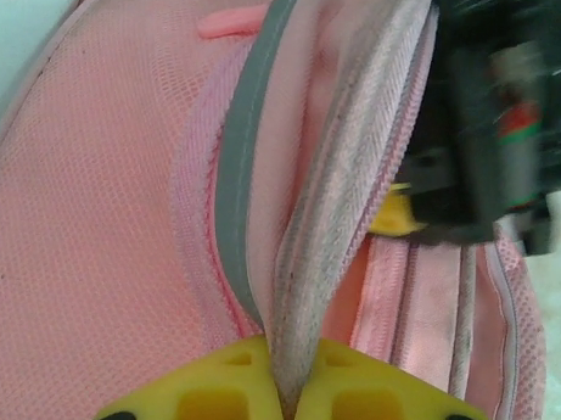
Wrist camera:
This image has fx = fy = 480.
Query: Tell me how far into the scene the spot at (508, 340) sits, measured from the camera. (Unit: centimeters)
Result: around 17.1 centimeters
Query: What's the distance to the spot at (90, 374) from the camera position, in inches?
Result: around 6.0 inches
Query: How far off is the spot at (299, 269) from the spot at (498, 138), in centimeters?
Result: around 6.1 centimeters
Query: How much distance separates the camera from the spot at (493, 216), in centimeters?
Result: around 13.3 centimeters
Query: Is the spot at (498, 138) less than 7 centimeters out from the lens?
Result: no
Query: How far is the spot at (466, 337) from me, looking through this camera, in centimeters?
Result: around 17.9 centimeters
